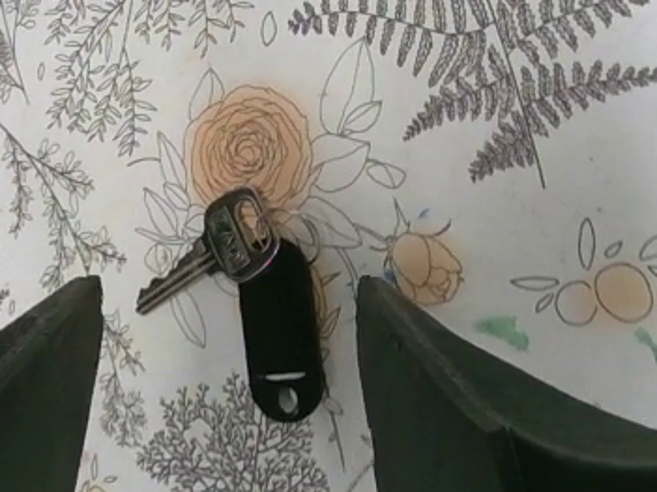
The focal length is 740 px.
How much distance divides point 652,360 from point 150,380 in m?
0.132

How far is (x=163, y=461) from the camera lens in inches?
8.51

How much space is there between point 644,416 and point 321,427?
0.249ft

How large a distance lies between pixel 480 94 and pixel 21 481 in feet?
0.437

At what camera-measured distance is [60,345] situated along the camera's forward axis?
111 millimetres

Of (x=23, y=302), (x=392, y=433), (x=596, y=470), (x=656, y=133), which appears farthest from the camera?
(x=23, y=302)

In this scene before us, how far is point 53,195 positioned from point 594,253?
0.524 ft

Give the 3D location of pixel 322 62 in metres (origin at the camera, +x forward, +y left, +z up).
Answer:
(0.194, 0.002, 0.049)

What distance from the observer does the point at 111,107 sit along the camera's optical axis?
0.725ft

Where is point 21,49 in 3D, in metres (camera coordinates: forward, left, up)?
(0.234, 0.104, 0.066)

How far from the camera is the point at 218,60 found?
0.676ft

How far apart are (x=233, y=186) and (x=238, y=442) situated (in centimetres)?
7.1

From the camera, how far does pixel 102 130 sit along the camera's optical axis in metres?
0.222

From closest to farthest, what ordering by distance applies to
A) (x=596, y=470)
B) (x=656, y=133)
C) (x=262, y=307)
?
(x=596, y=470) → (x=656, y=133) → (x=262, y=307)

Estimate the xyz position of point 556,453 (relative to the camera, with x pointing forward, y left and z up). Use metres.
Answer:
(0.067, -0.019, -0.018)

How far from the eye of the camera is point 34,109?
0.233 m

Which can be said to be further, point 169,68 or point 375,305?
point 169,68

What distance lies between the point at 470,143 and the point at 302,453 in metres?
0.092

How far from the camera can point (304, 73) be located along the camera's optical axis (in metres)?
0.196

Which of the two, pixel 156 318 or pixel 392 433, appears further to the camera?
pixel 156 318

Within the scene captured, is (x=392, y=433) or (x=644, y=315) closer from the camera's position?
(x=392, y=433)

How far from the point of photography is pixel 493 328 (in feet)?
0.591

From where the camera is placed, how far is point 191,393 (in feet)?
0.695
